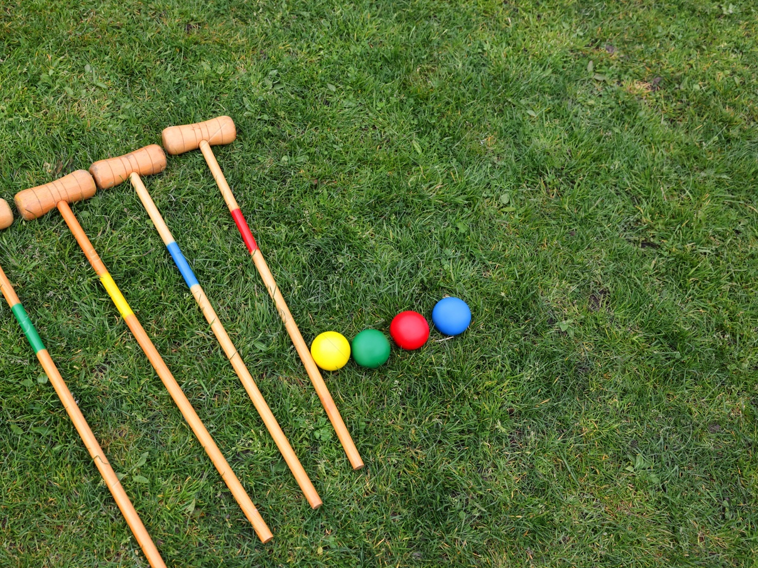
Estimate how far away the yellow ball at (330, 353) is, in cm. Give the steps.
Endpoints: (310, 350), (350, 350)
Physical size ≈ 18.7 cm
Size in pixels = 350 - 310 = 40 px
Focal length ≈ 650 px
Depth = focal length · physical size / size in pixels = 650 · 18.7 / 40 = 303.9 cm
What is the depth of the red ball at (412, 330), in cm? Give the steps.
Endpoints: (389, 330), (429, 330)
Physical size ≈ 18.7 cm
Size in pixels = 429 - 389 = 40 px
Depth = focal length · physical size / size in pixels = 650 · 18.7 / 40 = 303.9 cm
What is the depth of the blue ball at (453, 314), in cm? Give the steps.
Endpoints: (432, 316), (471, 316)
Physical size ≈ 18.9 cm
Size in pixels = 471 - 432 = 39 px
Depth = focal length · physical size / size in pixels = 650 · 18.9 / 39 = 315.0 cm
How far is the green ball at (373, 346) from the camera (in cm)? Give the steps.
Endpoints: (370, 328), (370, 368)
Physical size ≈ 18.3 cm
Size in pixels = 368 - 328 = 40 px
Depth = focal length · physical size / size in pixels = 650 · 18.3 / 40 = 297.4 cm
